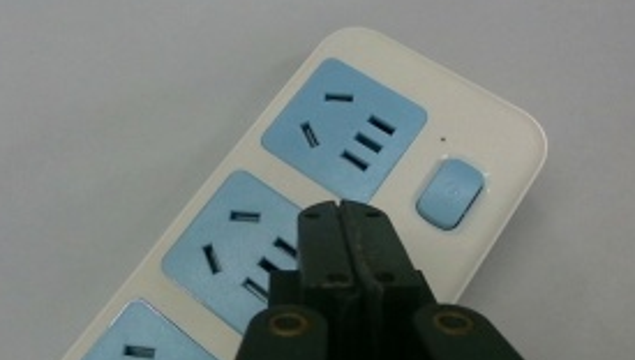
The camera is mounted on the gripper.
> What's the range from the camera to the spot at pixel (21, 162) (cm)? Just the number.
17.2
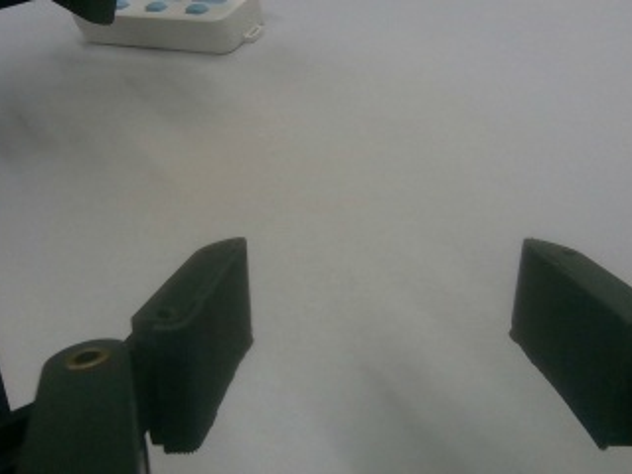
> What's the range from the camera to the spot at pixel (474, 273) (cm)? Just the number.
19.6
